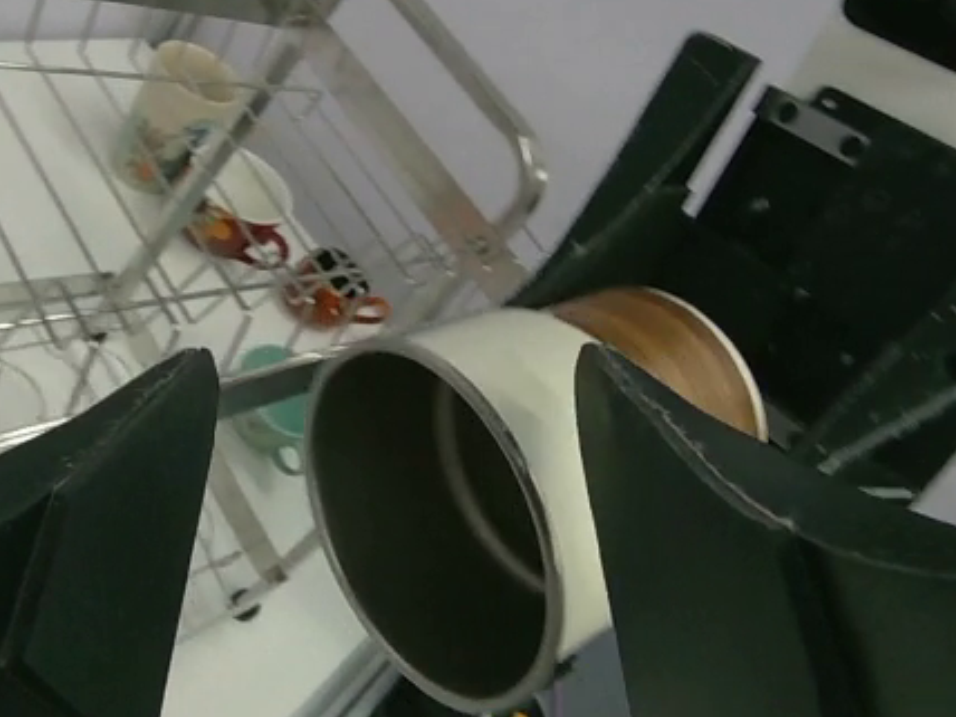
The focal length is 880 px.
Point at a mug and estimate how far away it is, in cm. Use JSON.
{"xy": [327, 295], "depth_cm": 89.5}
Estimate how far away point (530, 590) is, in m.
0.206
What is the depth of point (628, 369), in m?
0.127
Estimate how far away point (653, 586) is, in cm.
10.3
